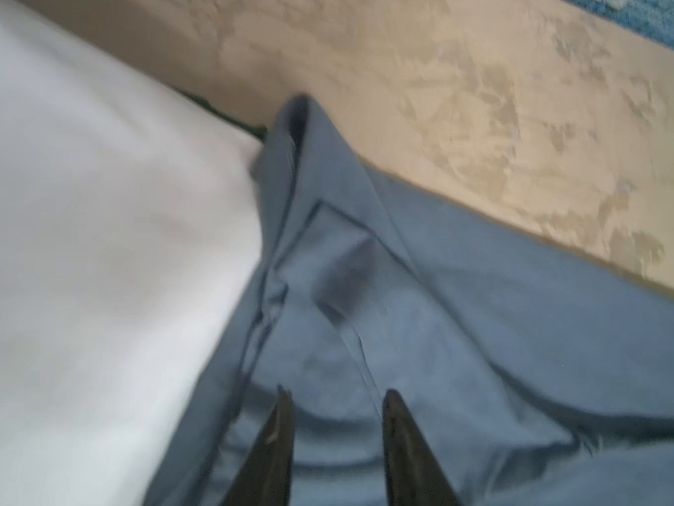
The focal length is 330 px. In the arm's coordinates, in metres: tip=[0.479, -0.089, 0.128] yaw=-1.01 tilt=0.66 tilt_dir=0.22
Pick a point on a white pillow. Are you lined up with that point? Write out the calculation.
White pillow: at (71, 229)
Going straight down, the gripper lands at: (289, 335)
Error right in the image ~ -0.094 m
Error up in the image ~ 0.052 m
Image right, in the arm's axes = (cos(yaw), sin(yaw)) = (cos(-1.01), sin(-1.01)) = (0.532, -0.847)
Image up, in the arm's axes = (-sin(yaw), cos(yaw)) = (0.847, 0.532)
Move = error right * image right + error up * image up = -0.094 * (0.532, -0.847) + 0.052 * (0.847, 0.532) = (-0.006, 0.107) m
Goal = tip + move = (0.479, -0.089) + (-0.006, 0.107) = (0.473, 0.018) m
Length of the move = sqrt((-0.006)**2 + 0.107**2) = 0.107 m
Lined up (within 0.02 m)? 0.107 >= 0.02, so no
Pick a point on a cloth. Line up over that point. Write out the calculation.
Cloth: at (592, 401)
Going straight down, the gripper lands at: (289, 335)
Error right in the image ~ 0.227 m
Error up in the image ~ -0.056 m
Image right, in the arm's axes = (cos(yaw), sin(yaw)) = (cos(-1.01), sin(-1.01)) = (0.532, -0.847)
Image up, in the arm's axes = (-sin(yaw), cos(yaw)) = (0.847, 0.532)
Move = error right * image right + error up * image up = 0.227 * (0.532, -0.847) + (-0.056) * (0.847, 0.532) = (0.073, -0.222) m
Goal = tip + move = (0.479, -0.089) + (0.073, -0.222) = (0.552, -0.311) m
Length of the move = sqrt(0.073**2 + (-0.222)**2) = 0.234 m
Lined up before moving (within 0.02 m)? 0.234 >= 0.02, so no
